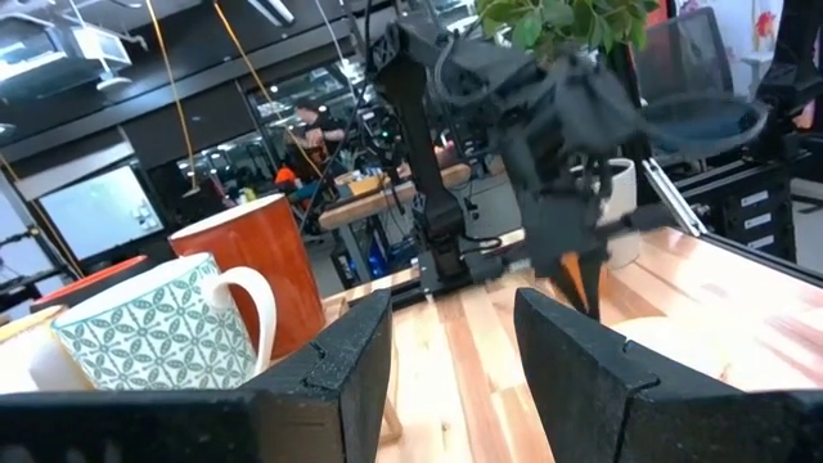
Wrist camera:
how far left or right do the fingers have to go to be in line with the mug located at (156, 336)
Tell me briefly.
For the mug located at (156, 336): 14.7 cm to the left.
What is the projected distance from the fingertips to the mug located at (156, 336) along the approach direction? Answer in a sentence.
The mug located at (156, 336) is 8.9 cm ahead.
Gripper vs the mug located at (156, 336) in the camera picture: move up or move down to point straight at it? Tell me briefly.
Should be down.
